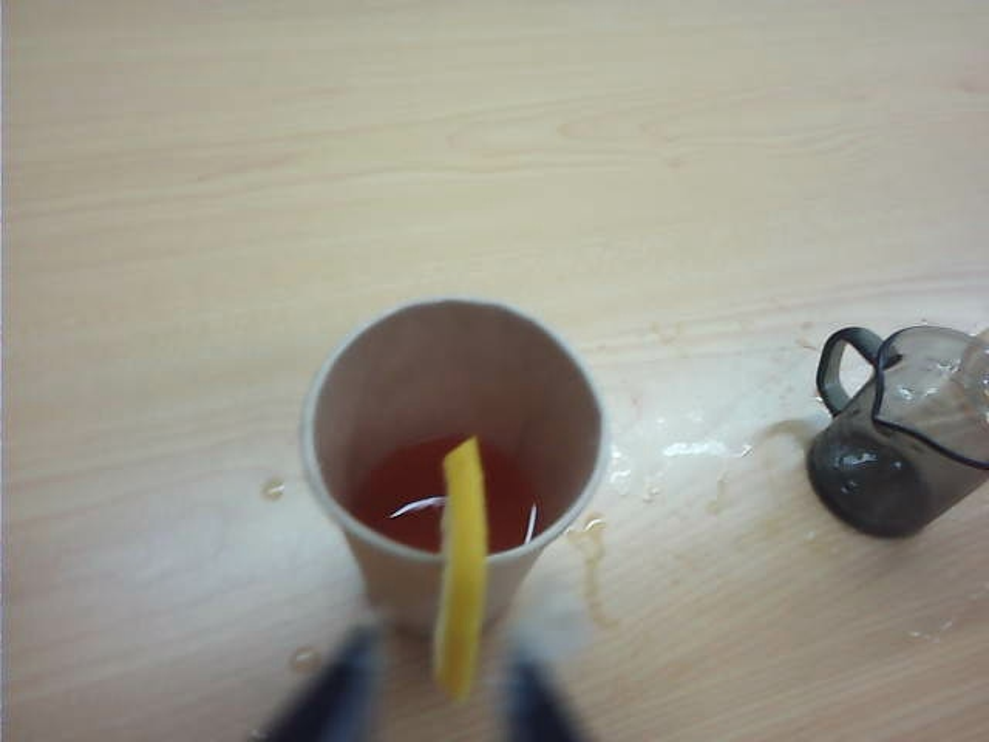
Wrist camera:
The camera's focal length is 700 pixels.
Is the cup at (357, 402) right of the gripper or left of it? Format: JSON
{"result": "left"}

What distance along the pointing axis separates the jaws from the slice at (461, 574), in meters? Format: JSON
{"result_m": 0.025}

